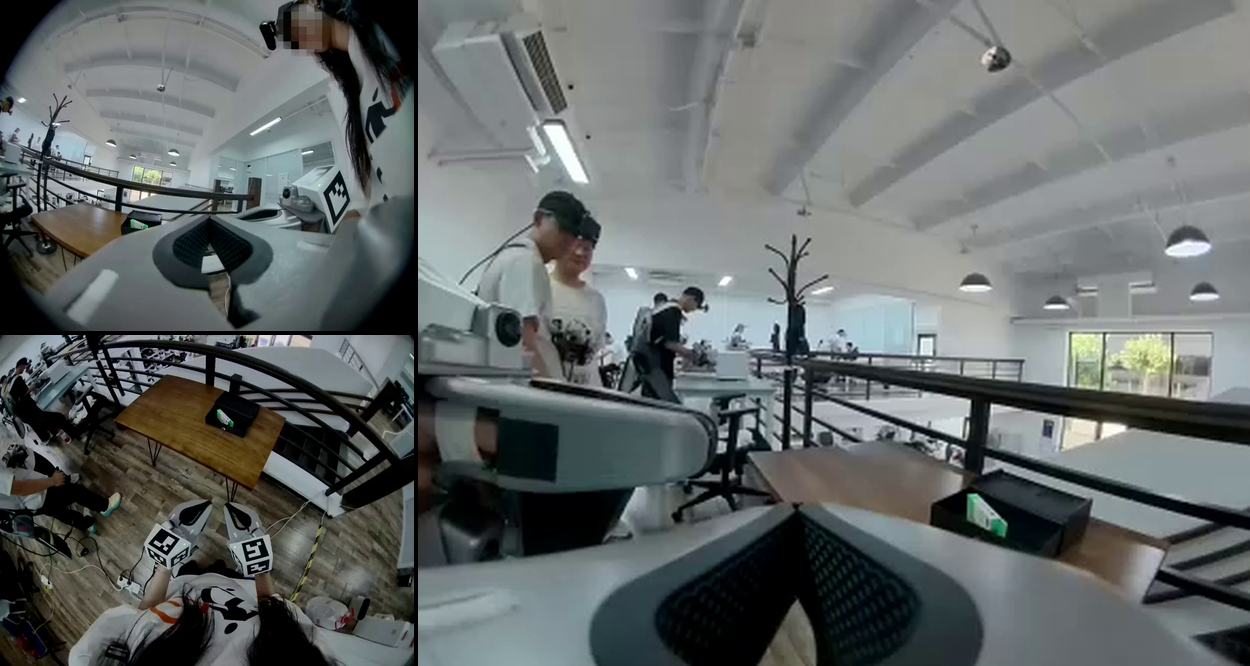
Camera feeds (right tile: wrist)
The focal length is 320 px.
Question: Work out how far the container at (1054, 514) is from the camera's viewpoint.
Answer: 51cm

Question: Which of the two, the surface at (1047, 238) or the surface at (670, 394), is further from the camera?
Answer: the surface at (1047, 238)

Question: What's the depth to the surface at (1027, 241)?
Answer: 516cm

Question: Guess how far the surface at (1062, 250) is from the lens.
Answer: 521cm

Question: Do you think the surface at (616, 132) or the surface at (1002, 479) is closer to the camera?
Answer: the surface at (1002, 479)

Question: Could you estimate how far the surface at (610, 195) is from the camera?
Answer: 388cm

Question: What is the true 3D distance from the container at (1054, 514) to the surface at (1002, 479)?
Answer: 18cm

